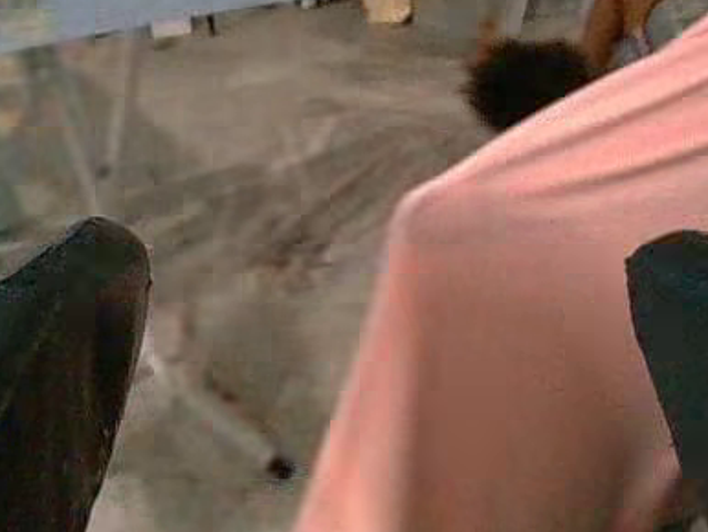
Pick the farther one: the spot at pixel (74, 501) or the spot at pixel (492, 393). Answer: the spot at pixel (492, 393)
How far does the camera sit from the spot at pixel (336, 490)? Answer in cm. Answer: 40.5 cm
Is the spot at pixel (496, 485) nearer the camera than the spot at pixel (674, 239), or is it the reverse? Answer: the spot at pixel (674, 239)
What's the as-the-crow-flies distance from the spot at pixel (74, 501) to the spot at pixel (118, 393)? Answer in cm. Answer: 1.5 cm
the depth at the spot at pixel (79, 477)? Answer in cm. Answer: 7.9 cm
